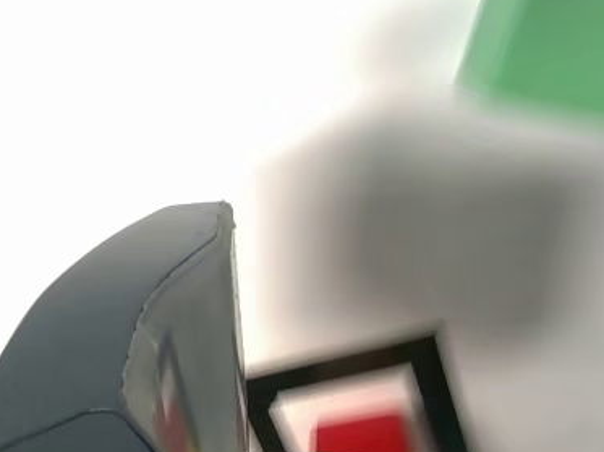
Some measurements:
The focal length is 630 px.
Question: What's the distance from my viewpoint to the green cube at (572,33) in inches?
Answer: From the look of it, the green cube at (572,33) is 7.1 inches from the camera.

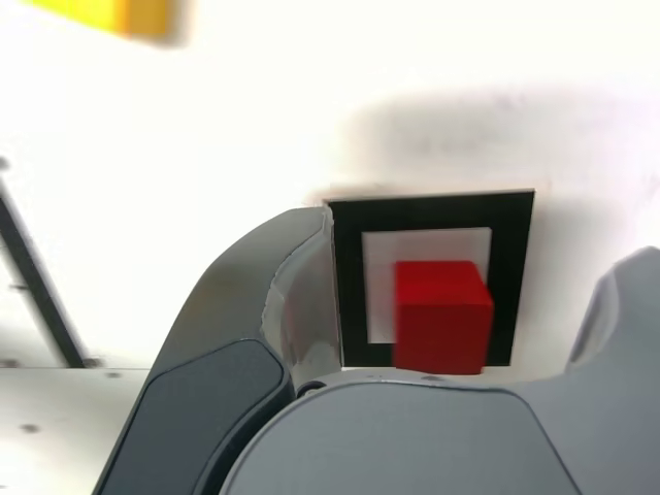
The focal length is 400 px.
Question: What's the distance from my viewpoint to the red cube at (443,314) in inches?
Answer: From the look of it, the red cube at (443,314) is 6.9 inches from the camera.

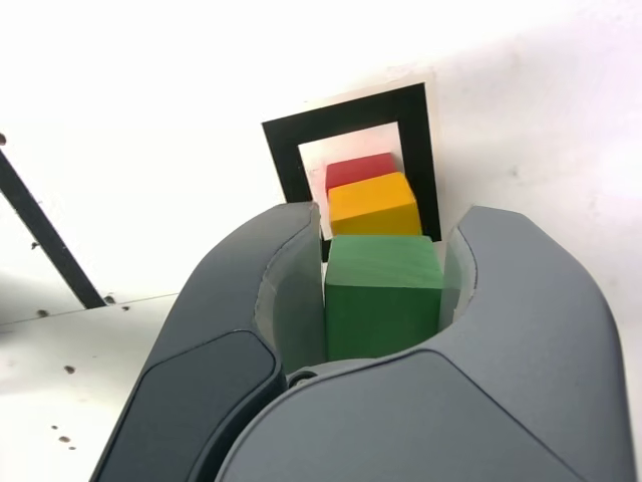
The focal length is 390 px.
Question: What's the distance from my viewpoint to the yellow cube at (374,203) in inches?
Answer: From the look of it, the yellow cube at (374,203) is 7.2 inches from the camera.

